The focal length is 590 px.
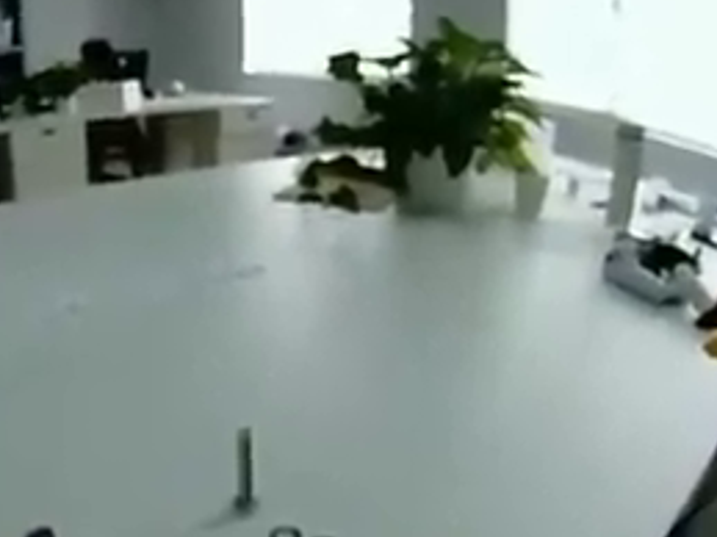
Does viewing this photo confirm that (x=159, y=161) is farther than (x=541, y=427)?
Yes

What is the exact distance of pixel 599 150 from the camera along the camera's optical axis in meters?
2.397

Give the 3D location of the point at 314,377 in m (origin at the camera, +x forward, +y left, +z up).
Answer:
(0.517, 0.039, -0.097)

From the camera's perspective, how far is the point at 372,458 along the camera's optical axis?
16.41 inches

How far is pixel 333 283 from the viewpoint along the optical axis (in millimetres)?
730

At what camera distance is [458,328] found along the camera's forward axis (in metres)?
0.640

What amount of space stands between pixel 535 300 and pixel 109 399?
0.528m

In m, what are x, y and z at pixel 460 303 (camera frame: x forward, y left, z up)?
(0.702, -0.125, -0.039)

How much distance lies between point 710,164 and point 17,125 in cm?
314.1

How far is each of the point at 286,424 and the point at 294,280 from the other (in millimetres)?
306

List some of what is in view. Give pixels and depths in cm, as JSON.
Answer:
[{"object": "thin threaded stud", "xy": [244, 466], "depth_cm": 34.0}, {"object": "white table", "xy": [128, 328], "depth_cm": 57.4}, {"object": "potted plant", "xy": [438, 106], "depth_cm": 98.4}]

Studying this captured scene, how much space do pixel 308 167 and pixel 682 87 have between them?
1853 mm

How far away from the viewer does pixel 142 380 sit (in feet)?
1.574

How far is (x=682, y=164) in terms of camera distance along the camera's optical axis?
6.968ft

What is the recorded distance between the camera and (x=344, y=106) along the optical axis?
3619 mm

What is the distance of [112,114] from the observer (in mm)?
2926

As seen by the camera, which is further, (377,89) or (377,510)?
(377,89)

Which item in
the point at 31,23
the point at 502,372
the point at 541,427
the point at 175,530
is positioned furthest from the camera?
the point at 31,23
